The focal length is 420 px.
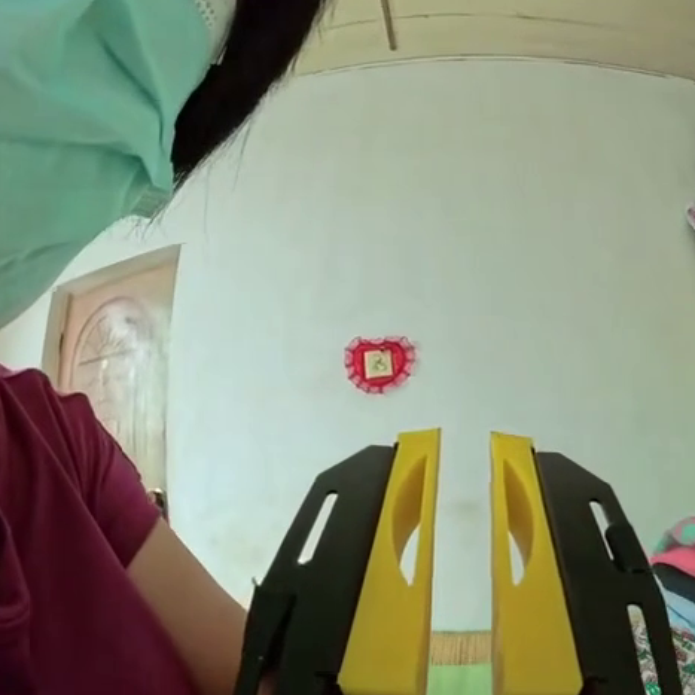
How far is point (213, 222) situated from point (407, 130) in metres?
1.380

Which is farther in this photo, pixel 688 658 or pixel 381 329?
pixel 381 329

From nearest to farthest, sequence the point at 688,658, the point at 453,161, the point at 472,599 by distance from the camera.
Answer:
the point at 688,658 → the point at 472,599 → the point at 453,161

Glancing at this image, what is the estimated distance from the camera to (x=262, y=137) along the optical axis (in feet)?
9.711

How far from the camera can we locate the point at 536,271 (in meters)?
2.105

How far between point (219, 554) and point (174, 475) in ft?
1.811

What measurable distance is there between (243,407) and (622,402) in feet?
6.748

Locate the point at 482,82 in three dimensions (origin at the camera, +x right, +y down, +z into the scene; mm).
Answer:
(788, -1856, 2561)

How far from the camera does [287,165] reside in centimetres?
279.9

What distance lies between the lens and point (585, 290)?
78.72 inches

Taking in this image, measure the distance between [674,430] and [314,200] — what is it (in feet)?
8.092

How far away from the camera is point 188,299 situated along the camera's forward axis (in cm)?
275.1

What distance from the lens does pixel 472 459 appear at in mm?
1942

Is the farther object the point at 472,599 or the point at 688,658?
the point at 472,599

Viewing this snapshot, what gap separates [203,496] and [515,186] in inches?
99.20

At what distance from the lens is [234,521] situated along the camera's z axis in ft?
7.298

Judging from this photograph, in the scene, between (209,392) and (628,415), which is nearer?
(628,415)

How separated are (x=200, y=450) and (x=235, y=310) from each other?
842 mm

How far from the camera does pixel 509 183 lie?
2.287 m

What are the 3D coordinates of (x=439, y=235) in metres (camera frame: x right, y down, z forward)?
(0.487, -0.634, 2.322)

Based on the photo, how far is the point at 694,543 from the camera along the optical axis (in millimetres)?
1096

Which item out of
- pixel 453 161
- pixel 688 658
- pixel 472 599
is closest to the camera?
pixel 688 658

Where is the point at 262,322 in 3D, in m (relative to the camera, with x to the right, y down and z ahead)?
(-0.496, -0.154, 2.511)
